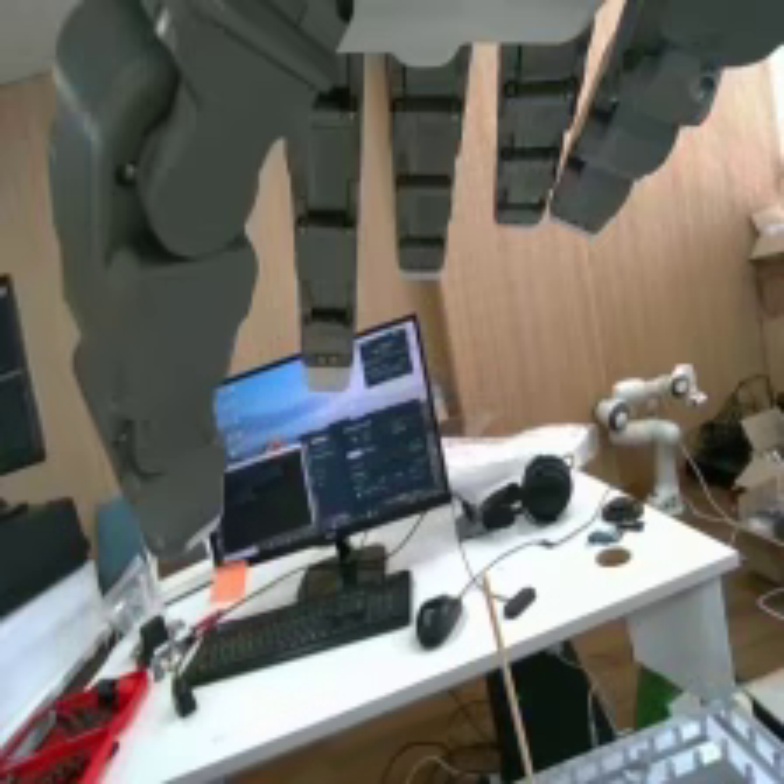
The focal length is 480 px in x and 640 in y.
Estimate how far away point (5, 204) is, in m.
2.55
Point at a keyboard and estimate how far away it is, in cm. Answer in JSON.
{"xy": [358, 614], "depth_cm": 88.5}
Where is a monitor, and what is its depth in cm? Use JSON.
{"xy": [306, 467], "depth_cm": 105.8}
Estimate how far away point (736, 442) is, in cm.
272.3
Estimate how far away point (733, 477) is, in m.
2.56
